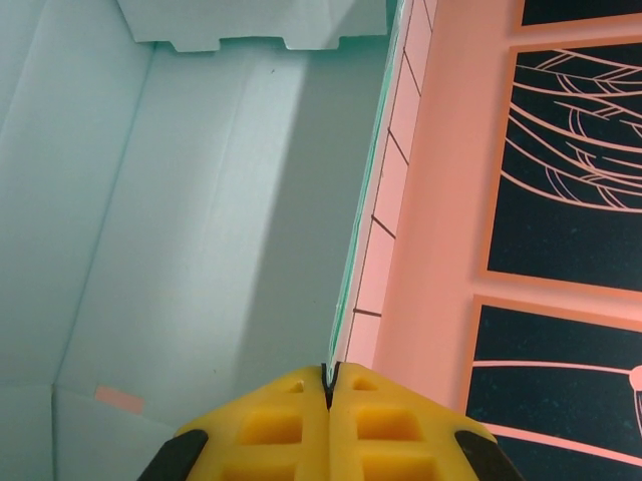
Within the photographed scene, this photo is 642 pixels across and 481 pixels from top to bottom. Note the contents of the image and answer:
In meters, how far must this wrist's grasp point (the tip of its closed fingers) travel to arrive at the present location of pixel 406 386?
0.445

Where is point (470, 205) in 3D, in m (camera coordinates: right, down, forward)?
(0.197, -0.051, 0.517)

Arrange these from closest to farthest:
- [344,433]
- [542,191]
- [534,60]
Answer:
1. [344,433]
2. [542,191]
3. [534,60]

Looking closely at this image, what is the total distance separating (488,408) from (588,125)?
14.40 inches

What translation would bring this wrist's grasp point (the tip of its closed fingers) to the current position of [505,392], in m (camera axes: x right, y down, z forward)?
(0.213, 0.138, 0.365)

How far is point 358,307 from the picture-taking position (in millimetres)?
415

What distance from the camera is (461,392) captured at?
47.5 cm

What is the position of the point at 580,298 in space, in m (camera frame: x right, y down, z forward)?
(0.297, 0.061, 0.449)

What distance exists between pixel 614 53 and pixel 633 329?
1.112 feet

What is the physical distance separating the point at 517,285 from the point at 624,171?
18.0 cm

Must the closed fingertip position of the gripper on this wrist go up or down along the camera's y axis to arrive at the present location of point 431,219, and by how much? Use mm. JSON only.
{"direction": "up", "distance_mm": 68}

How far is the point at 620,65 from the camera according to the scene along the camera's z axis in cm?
48.6

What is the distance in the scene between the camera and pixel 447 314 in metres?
0.500

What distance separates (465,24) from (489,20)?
1.23 inches

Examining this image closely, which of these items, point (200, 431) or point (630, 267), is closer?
point (200, 431)

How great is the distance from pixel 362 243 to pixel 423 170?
0.662ft

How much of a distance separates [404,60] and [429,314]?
309 millimetres

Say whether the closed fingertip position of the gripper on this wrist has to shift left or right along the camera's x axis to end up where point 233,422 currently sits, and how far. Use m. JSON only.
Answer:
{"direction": "left", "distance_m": 0.017}

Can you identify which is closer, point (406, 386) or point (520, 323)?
point (520, 323)

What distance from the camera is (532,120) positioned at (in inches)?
20.16

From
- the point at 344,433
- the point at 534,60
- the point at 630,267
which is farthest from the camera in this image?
the point at 534,60

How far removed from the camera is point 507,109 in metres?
0.527

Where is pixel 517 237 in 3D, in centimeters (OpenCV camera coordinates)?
(24.3, -0.8, 48.8)

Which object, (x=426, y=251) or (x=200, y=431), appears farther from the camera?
(x=426, y=251)

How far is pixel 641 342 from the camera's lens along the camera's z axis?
41.9 cm

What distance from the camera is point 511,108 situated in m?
0.526

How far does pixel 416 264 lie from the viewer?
52.8 cm
